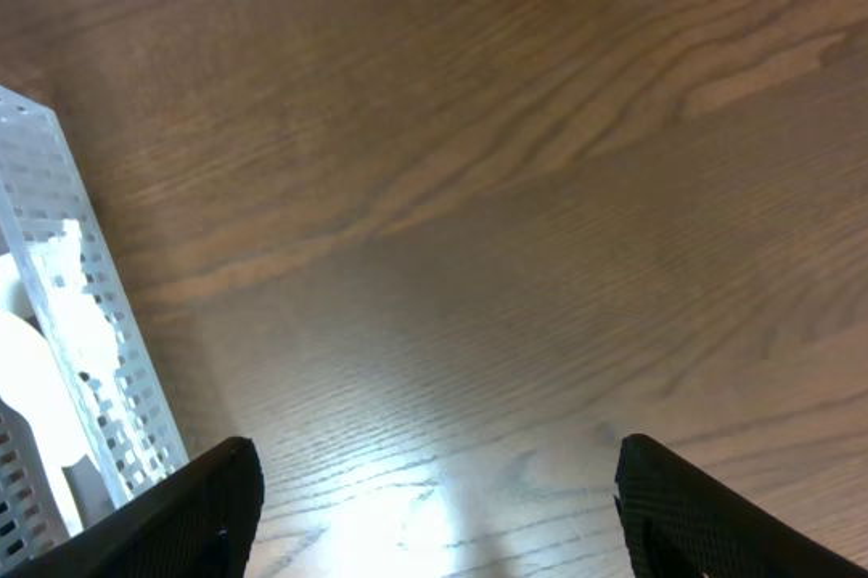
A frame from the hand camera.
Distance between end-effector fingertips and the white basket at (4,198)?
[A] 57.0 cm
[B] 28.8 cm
B
